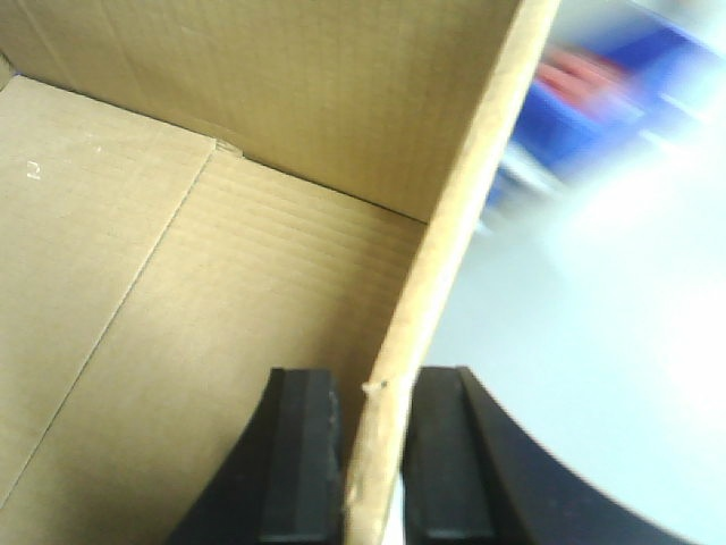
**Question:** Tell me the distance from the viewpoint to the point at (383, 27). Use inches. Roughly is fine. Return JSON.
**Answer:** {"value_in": 8}

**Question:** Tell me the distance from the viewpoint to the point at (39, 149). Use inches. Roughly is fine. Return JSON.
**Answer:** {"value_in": 13}

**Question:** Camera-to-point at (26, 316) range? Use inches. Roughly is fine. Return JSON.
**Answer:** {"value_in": 12}

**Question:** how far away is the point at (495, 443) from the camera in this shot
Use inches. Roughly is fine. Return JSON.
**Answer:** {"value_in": 3}

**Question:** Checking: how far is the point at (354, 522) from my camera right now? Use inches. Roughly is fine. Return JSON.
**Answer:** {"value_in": 3}

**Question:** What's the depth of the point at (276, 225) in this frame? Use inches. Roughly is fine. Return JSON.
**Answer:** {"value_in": 12}

